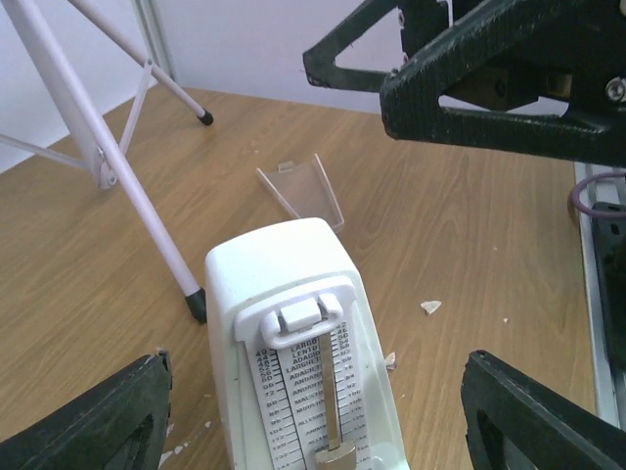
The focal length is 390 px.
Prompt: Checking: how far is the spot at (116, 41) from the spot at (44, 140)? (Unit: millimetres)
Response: Roughly 292mm in a straight line.

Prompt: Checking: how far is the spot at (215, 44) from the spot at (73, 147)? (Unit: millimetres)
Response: Roughly 303mm in a straight line.

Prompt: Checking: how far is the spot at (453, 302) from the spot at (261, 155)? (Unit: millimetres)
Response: Roughly 315mm in a straight line.

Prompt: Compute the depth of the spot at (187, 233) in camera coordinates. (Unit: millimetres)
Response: The spot at (187, 233) sits about 409mm away.

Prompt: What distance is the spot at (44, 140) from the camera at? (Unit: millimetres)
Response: It's roughly 593mm from the lens.

